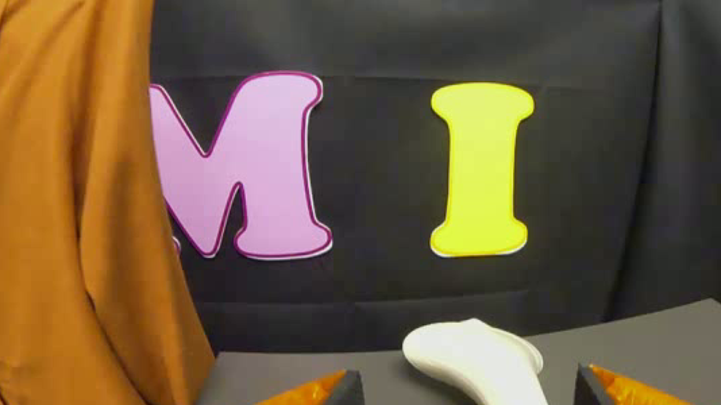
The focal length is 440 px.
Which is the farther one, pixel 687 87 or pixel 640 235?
pixel 640 235

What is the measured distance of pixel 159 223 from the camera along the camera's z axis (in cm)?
28.5

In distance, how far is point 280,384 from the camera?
1.038ft

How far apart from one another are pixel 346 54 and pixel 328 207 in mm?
263

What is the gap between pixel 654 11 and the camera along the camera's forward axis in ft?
2.02

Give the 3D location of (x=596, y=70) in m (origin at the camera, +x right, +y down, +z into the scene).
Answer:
(0.390, -0.262, 0.644)

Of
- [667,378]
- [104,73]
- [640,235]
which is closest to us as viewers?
[104,73]

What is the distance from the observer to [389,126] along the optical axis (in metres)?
0.66

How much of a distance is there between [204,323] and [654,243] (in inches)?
32.53

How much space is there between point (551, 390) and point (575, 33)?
2.116 feet

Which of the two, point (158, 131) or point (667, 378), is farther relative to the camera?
point (158, 131)

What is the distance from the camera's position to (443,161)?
26.62 inches

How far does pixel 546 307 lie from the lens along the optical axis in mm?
755

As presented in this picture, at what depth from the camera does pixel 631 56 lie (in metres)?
0.64

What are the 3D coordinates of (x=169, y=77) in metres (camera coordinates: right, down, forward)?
(-0.304, -0.209, 0.612)

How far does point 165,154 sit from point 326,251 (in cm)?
30.5

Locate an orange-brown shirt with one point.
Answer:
(18,227)

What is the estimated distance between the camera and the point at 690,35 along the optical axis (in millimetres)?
583
